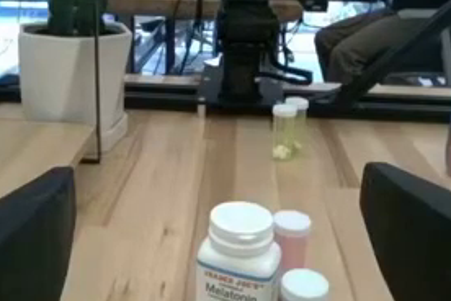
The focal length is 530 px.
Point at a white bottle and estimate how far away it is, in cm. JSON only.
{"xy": [239, 254], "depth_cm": 31.3}
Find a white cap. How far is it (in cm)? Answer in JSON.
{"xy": [304, 285], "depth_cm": 29.8}
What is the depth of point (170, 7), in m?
2.119
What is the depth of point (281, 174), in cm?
57.8
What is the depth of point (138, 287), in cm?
39.2
